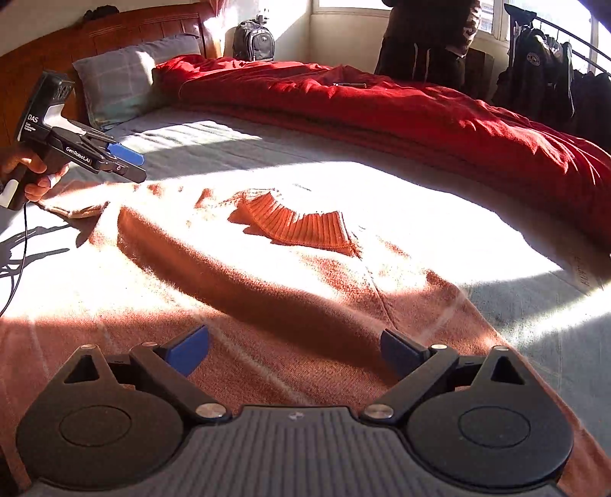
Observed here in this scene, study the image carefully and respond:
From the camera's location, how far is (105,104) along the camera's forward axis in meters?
0.850

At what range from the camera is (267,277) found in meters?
0.257

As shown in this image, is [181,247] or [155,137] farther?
[155,137]

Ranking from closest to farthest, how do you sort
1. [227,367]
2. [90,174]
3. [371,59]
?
[227,367]
[90,174]
[371,59]

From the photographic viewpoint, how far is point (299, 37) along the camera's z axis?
1883 mm

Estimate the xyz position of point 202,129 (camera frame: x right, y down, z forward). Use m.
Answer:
(-0.264, -0.382, 0.722)

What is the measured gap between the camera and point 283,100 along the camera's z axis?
708 millimetres

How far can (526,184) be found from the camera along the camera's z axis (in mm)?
428

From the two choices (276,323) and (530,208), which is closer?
(276,323)

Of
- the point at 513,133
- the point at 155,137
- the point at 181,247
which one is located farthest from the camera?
the point at 155,137

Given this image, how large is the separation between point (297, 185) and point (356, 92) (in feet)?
1.216

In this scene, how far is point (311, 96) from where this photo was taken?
2.157 feet

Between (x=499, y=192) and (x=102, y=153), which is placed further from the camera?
(x=499, y=192)

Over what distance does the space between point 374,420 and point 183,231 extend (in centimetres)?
29.8

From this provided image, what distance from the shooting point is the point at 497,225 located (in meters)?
0.384

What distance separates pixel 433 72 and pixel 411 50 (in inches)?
4.58

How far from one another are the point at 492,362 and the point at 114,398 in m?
0.104

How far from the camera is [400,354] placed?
109mm

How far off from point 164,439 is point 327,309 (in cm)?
19.7

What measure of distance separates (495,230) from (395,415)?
0.445 m

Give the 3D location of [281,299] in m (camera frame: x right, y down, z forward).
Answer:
(-0.012, 0.031, 0.243)

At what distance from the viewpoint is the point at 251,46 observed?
1413 mm

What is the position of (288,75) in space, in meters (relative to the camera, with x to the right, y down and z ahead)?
(-0.026, -0.670, 0.863)
